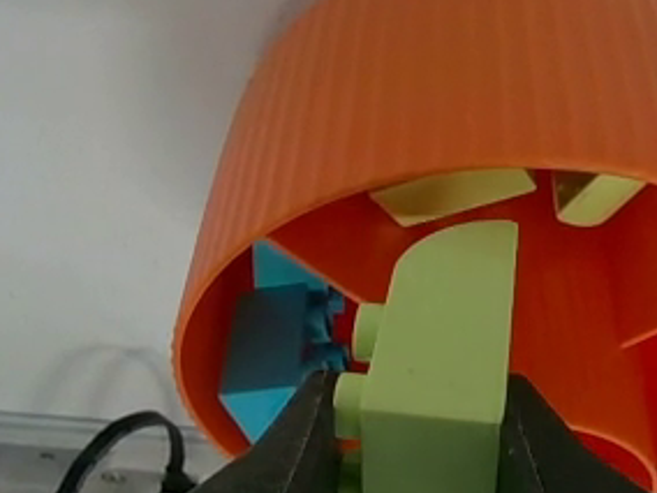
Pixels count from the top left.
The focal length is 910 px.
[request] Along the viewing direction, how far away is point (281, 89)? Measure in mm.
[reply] 202 millimetres, roughly.
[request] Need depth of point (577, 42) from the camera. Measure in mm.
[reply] Maybe 173 millimetres.
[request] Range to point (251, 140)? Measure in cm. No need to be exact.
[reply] 20 centimetres, roughly.
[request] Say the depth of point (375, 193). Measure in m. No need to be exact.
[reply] Point (375, 193) sits about 0.19 metres away.
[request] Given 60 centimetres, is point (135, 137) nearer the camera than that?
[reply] yes
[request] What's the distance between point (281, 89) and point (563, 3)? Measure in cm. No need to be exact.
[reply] Looks like 6 centimetres.
